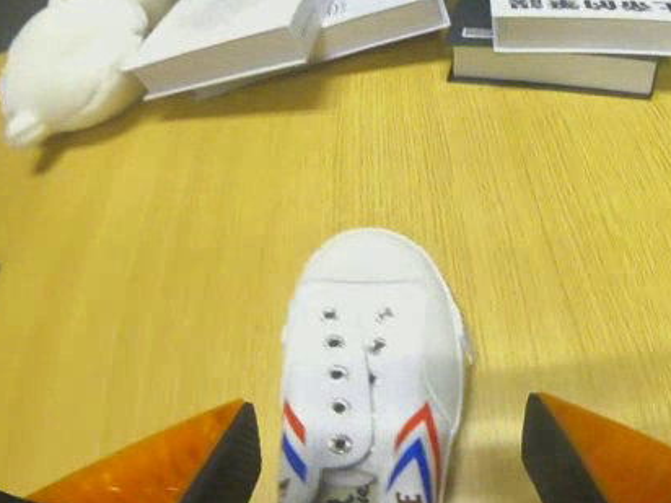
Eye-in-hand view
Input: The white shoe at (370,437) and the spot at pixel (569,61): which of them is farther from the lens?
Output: The spot at pixel (569,61).
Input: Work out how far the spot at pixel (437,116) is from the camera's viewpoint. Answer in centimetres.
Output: Around 36.7 centimetres.
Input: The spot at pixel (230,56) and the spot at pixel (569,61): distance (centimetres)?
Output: Around 25.5 centimetres.
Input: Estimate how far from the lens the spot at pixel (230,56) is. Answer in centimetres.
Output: Around 37.8 centimetres.
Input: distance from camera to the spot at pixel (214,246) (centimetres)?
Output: Around 35.0 centimetres.
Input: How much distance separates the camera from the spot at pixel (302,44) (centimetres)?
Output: Around 36.5 centimetres.
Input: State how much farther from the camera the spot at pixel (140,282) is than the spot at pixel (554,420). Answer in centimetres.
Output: Around 22.3 centimetres.
